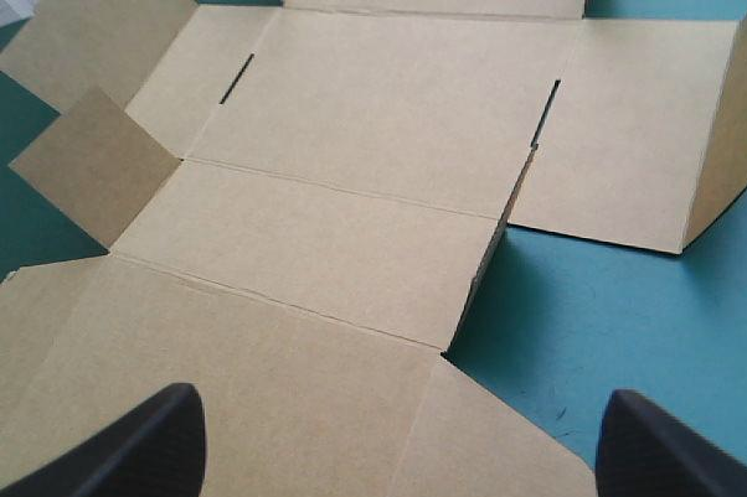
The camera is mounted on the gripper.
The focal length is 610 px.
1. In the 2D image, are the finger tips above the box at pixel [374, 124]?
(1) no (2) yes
(1) no
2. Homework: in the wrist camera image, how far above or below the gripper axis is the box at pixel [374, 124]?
Up by 0.011 m.
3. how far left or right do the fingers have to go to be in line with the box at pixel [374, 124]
Left by 0.019 m.
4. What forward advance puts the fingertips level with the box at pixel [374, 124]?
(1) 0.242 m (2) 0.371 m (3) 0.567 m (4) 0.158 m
(2) 0.371 m
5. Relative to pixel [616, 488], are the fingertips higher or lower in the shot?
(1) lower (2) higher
(2) higher
